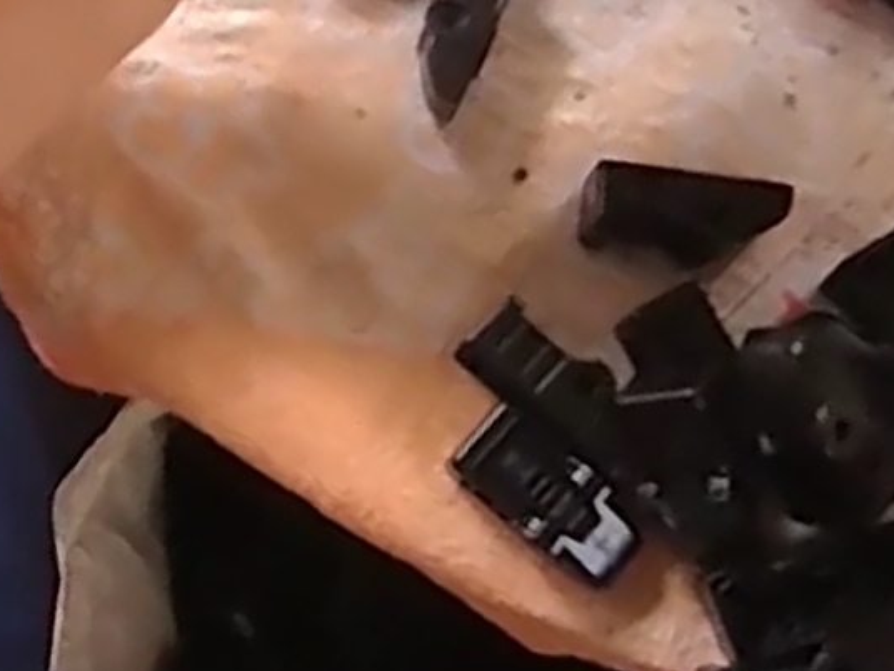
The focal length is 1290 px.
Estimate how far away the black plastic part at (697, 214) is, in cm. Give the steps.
Opposite edges: (581, 190), (785, 217)
Real size ≈ 5.2 cm
Size in pixels = √((785 − 581)² + (217 − 190)²) = 206 px
Depth = focal length × real size / size in pixels = 1290 × 5.2 / 206 = 32.6 cm
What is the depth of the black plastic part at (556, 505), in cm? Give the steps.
Opposite edges: (473, 432), (626, 562)
Real size ≈ 4.9 cm
Size in pixels = √((626 − 473)² + (562 − 432)²) = 201 px
Depth = focal length × real size / size in pixels = 1290 × 4.9 / 201 = 31.4 cm
